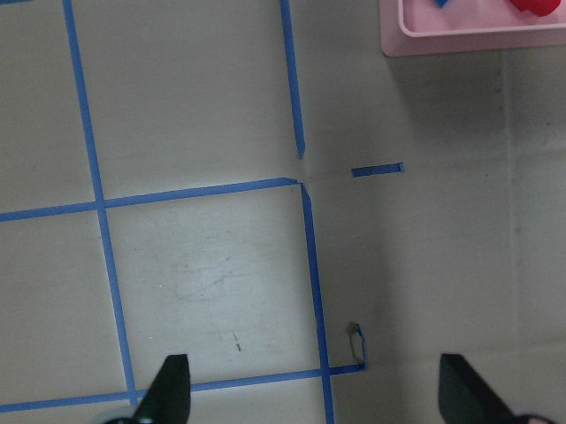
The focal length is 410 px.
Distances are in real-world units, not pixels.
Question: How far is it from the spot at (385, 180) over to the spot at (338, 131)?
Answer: 0.080 m

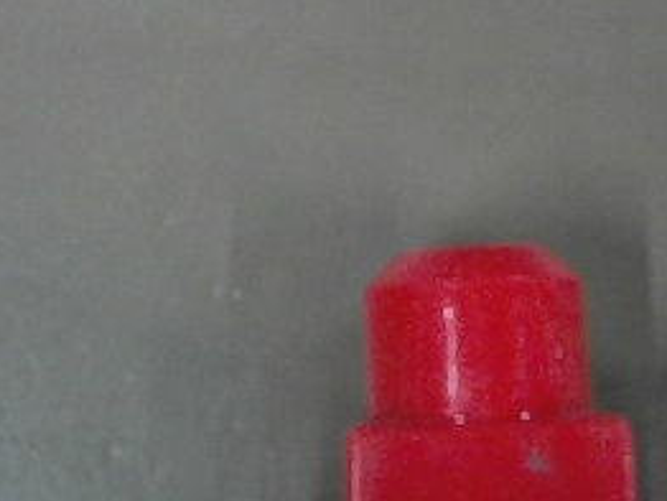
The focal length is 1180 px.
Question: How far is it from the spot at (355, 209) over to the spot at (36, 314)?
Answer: 0.046 m

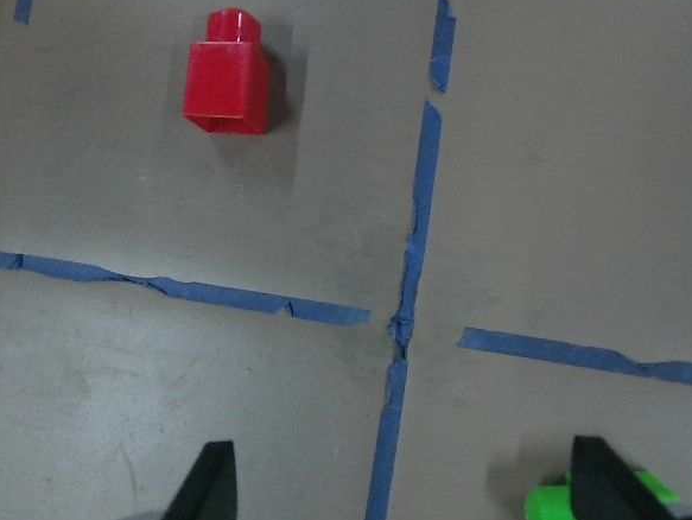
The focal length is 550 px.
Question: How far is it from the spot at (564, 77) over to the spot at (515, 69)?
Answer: 0.024 m

